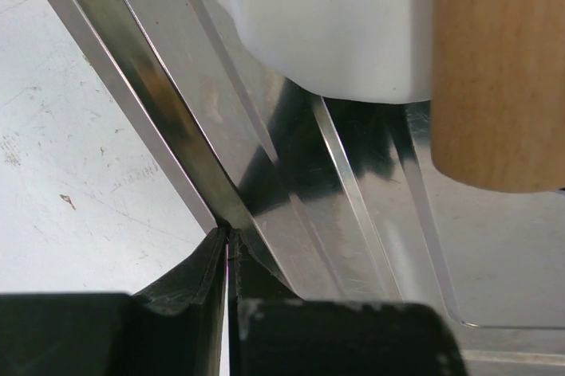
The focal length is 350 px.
To bring the wooden rolling pin @ (507, 41) to the shiny steel tray @ (290, 163), is the motion to the right or to the left in the image?
Left.
To put the wooden rolling pin @ (507, 41) at the shiny steel tray @ (290, 163), which way in the frame must it move? Answer with up or down.
Down.
